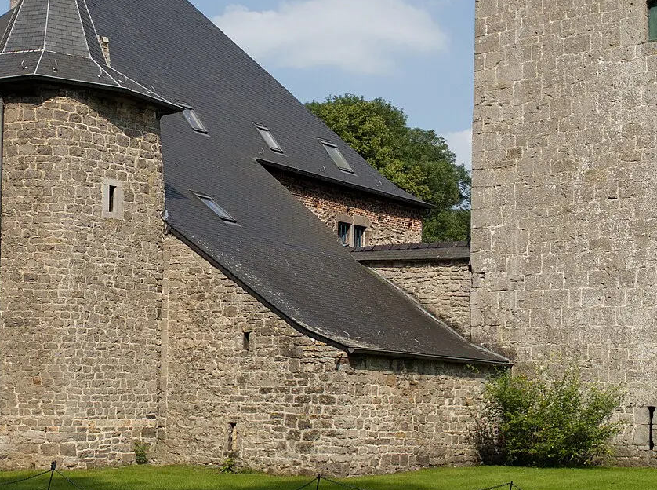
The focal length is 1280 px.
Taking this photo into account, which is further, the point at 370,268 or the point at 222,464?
the point at 370,268

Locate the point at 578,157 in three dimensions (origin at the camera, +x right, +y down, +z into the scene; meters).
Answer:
(4.47, -1.56, 22.63)

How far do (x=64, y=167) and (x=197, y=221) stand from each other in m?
2.79

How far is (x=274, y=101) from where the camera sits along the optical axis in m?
32.0

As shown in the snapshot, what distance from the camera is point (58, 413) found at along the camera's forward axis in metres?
20.2

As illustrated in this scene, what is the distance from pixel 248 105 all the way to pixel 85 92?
9.81 metres

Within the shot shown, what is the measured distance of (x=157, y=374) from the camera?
21338 mm

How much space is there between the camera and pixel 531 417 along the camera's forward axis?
21.7 metres

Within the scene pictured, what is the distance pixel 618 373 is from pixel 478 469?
9.98ft

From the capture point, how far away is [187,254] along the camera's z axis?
2116cm

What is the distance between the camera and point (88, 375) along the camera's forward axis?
804 inches

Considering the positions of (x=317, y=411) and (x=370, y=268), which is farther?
(x=370, y=268)

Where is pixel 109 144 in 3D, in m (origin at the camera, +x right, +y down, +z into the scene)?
(-3.59, -1.66, 21.06)

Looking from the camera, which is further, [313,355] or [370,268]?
[370,268]

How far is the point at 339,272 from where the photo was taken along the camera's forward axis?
78.4ft

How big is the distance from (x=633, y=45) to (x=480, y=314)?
565 cm

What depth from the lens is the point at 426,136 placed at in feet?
190

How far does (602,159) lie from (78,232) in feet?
29.8

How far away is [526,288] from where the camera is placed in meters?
23.1

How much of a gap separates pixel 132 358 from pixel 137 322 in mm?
586

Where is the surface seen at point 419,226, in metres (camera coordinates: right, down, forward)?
(2.39, -0.49, 33.41)
